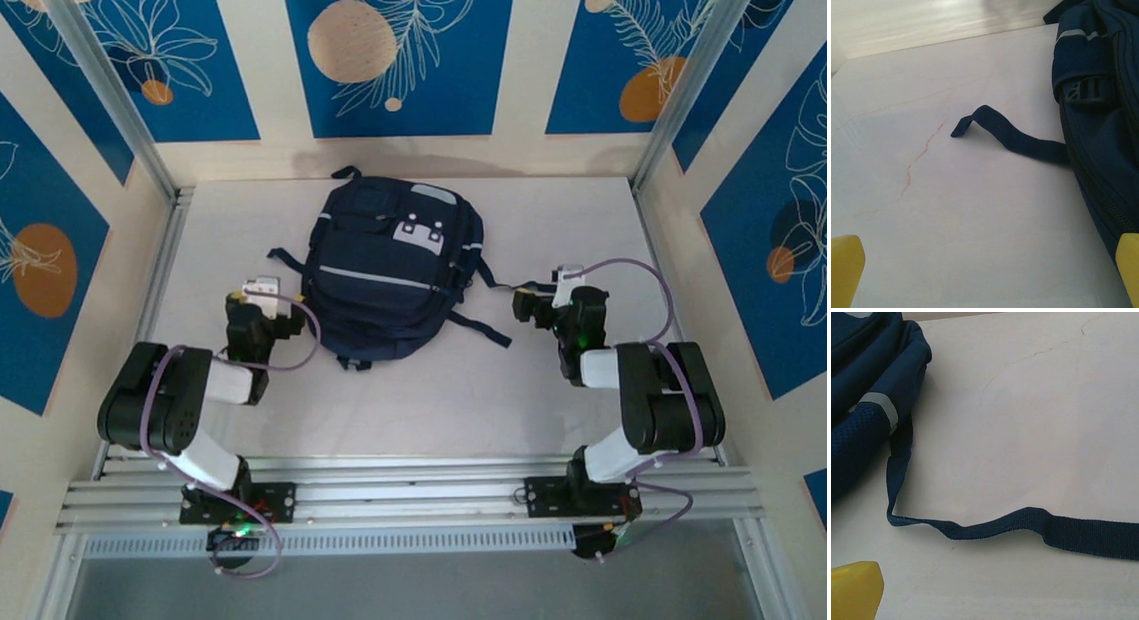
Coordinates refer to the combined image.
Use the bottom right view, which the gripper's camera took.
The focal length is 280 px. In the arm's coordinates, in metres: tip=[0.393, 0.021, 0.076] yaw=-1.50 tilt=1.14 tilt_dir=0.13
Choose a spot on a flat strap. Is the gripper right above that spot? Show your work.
Flat strap: pixel (1128, 539)
Where the gripper would land: (1032, 618)
Offset right in the picture ≈ 0.058 m
Offset up in the picture ≈ 0.041 m
Picture right, in the arm's axes = (cos(yaw), sin(yaw)) = (cos(-1.50), sin(-1.50)) = (0.071, -0.997)
Picture up, in the arm's axes = (-sin(yaw), cos(yaw)) = (0.997, 0.071)
Move = offset right * picture right + offset up * picture up = 0.058 * (0.071, -0.997) + 0.041 * (0.997, 0.071) = (0.045, -0.055) m
New position = tip + move = (0.393, 0.021) + (0.045, -0.055) = (0.438, -0.034) m
Length of the move = sqrt(0.045^2 + (-0.055)^2) = 0.071 m
Lined up (within 0.02 m)? 0.071 >= 0.02, so no
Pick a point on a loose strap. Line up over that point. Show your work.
Loose strap: pixel (1072, 535)
Where the gripper would land: (1032, 618)
Offset right in the picture ≈ 0.025 m
Offset up in the picture ≈ 0.045 m
Picture right, in the arm's axes = (cos(yaw), sin(yaw)) = (cos(-1.50), sin(-1.50)) = (0.071, -0.997)
Picture up, in the arm's axes = (-sin(yaw), cos(yaw)) = (0.997, 0.071)
Move = offset right * picture right + offset up * picture up = 0.025 * (0.071, -0.997) + 0.045 * (0.997, 0.071) = (0.047, -0.022) m
New position = tip + move = (0.393, 0.021) + (0.047, -0.022) = (0.440, -0.001) m
Length of the move = sqrt(0.047^2 + (-0.022)^2) = 0.052 m
Lined up before moving (within 0.02 m)? 0.052 >= 0.02, so no
